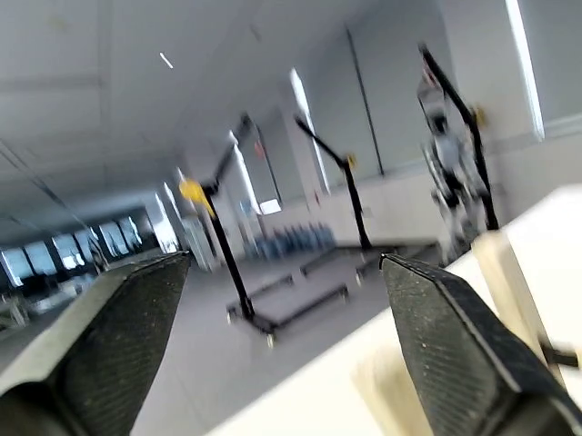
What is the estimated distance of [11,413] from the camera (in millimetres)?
41

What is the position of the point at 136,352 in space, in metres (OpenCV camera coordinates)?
(-0.037, 0.027, 0.066)

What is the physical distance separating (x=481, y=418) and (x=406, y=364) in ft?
0.098

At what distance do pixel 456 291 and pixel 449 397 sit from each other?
2.3cm

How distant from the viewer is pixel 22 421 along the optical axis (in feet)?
0.136

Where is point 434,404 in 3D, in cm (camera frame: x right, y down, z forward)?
(3.4, 4.0, 6.6)

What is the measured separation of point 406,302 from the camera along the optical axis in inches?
3.17

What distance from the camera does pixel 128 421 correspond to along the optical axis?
62 mm

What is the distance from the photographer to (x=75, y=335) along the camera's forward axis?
0.167ft

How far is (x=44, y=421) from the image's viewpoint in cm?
4.4

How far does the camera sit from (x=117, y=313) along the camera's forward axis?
0.060 metres

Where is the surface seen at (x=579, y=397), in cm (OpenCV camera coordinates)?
(28.6, 15.8, 26.4)

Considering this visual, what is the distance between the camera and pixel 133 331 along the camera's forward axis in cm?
6.5

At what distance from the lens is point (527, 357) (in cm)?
5.0

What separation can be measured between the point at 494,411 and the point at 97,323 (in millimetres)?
76

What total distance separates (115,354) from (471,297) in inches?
3.13

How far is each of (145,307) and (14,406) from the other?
0.031 m

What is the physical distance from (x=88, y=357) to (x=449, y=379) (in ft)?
0.243
